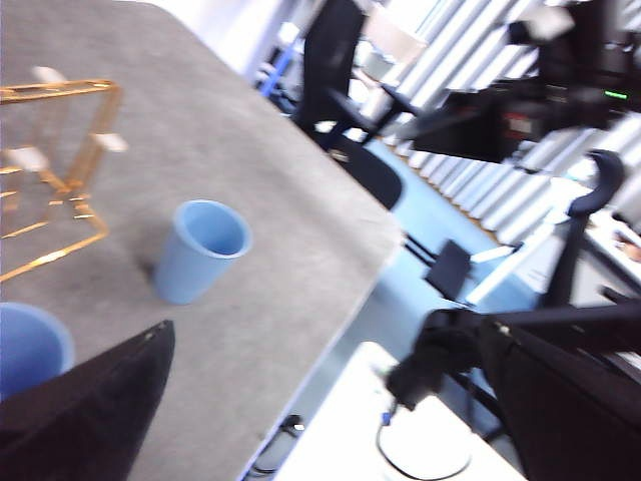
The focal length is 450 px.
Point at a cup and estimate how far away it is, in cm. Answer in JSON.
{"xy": [200, 251], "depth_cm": 47.1}
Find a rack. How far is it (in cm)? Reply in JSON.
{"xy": [54, 169], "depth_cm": 56.2}
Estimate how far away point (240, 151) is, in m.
0.836
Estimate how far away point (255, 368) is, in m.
0.539
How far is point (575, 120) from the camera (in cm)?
39.2
